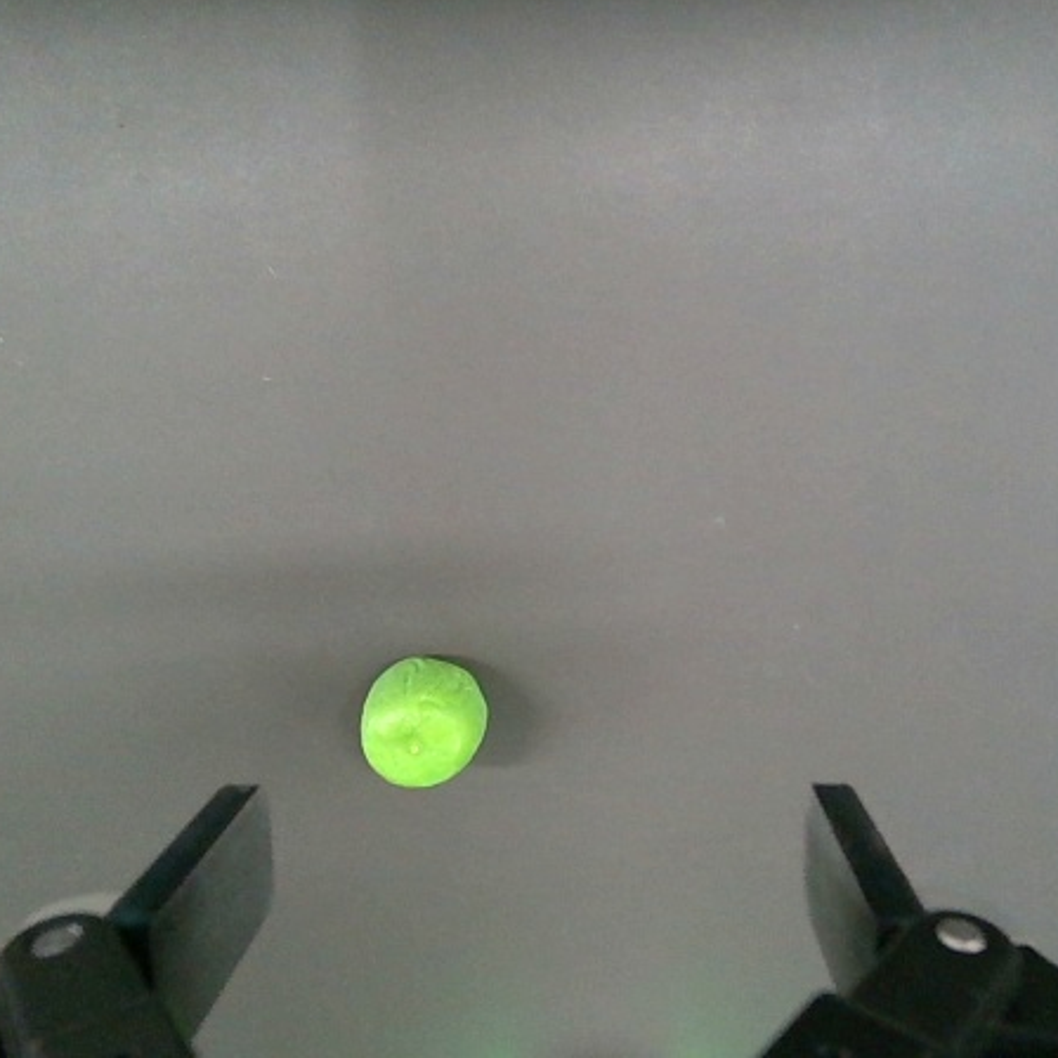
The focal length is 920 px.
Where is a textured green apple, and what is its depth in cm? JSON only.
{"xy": [423, 721], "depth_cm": 53.8}
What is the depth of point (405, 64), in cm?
51.2
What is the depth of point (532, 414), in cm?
55.6
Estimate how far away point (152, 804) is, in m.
0.620
